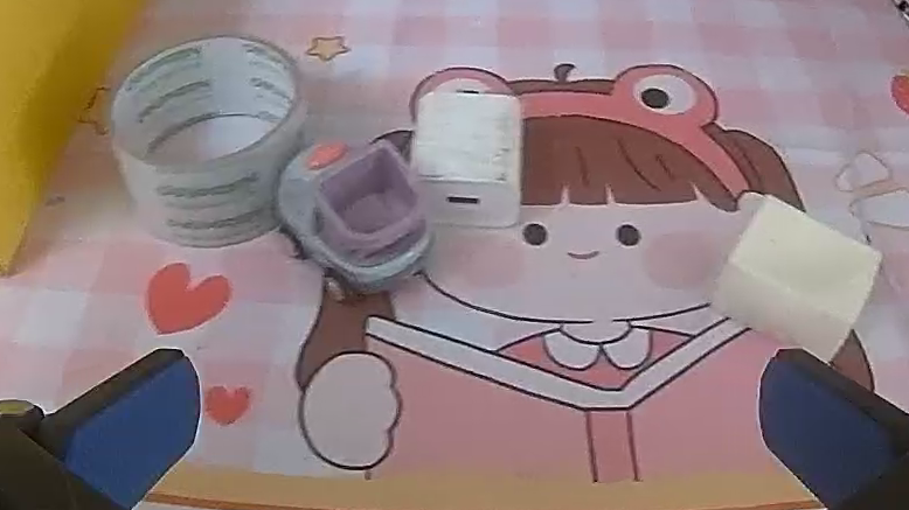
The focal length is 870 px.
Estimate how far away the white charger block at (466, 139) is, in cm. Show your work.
Actual size ≈ 5.9 cm
Endpoints: (466, 88), (466, 229)
Apparent size = 229 - 88 = 141 px
Distance = focal length · actual size / apparent size = 870 · 5.9 / 141 = 36.4 cm
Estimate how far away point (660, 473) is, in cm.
26.5
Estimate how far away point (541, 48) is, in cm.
42.6
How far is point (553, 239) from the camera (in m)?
0.337
